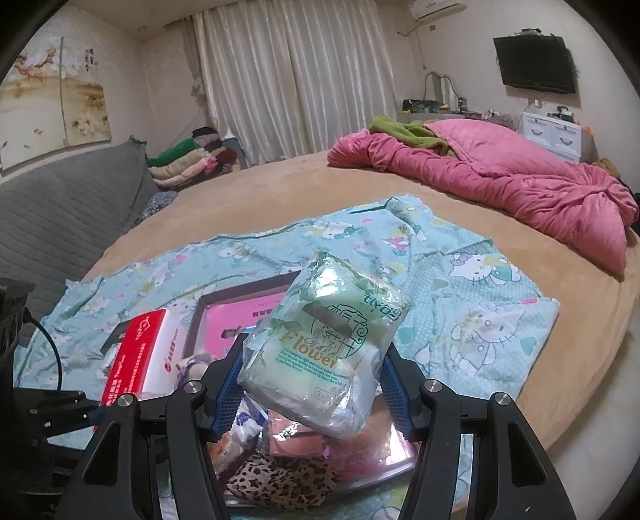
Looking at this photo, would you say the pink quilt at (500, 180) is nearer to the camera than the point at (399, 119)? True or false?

True

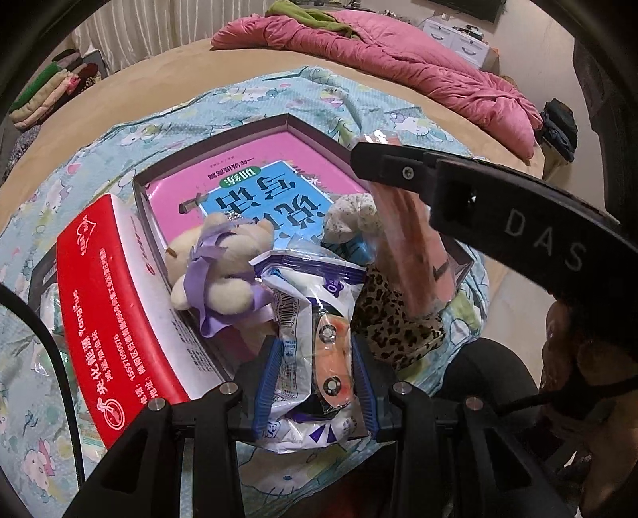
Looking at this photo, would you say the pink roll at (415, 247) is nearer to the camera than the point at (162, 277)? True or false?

True

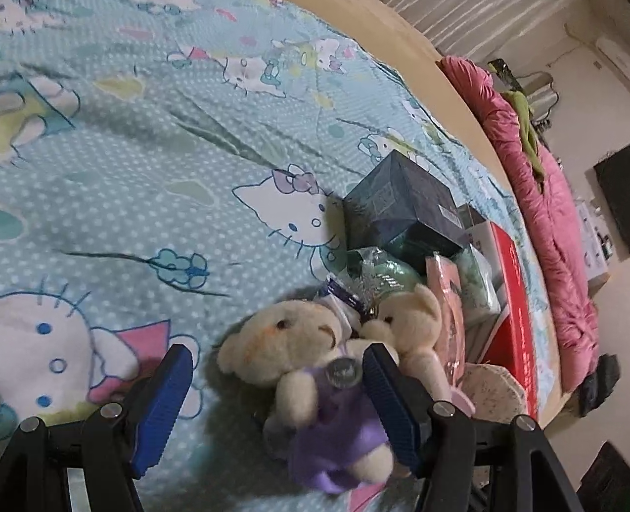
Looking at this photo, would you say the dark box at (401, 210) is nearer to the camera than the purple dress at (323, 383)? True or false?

False

